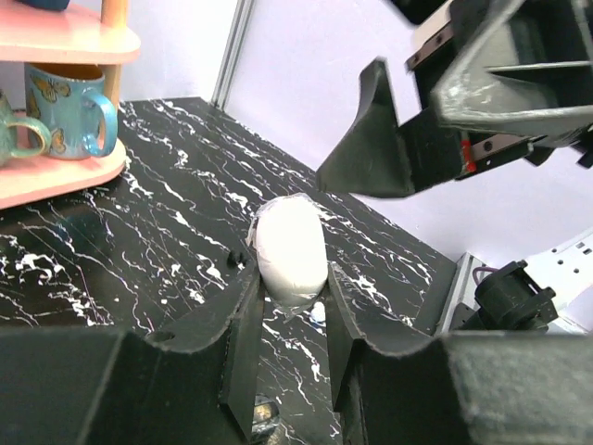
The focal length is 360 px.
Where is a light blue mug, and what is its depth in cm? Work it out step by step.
Position in the image: (67, 99)
Edges: (27, 111), (116, 111)
Apparent size = 116 - 27 = 89 px
Physical size ~ 11.1 cm
Distance from the camera = focal length * physical size / apparent size = 360 * 11.1 / 89 = 44.9 cm
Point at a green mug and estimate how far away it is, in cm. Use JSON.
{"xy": [11, 150], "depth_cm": 41.4}
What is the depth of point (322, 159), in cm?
87.8
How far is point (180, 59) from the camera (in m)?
0.807
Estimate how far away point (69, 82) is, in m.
0.424
